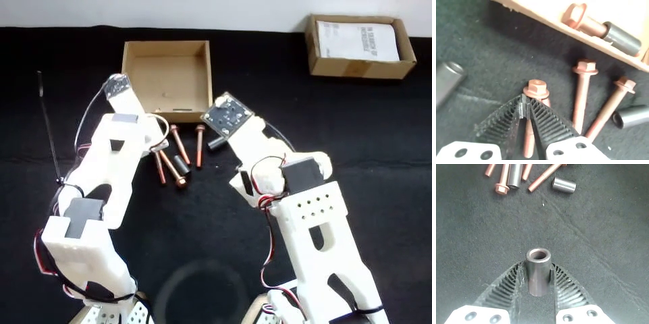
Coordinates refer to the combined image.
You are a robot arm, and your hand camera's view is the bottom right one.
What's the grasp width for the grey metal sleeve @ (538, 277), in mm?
about 19 millimetres
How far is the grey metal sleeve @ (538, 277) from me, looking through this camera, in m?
about 0.117 metres
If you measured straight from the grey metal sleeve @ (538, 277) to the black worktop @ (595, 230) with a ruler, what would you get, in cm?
about 18.7 centimetres
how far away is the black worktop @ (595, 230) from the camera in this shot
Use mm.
about 269 millimetres
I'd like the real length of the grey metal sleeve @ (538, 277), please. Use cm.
about 4.1 centimetres
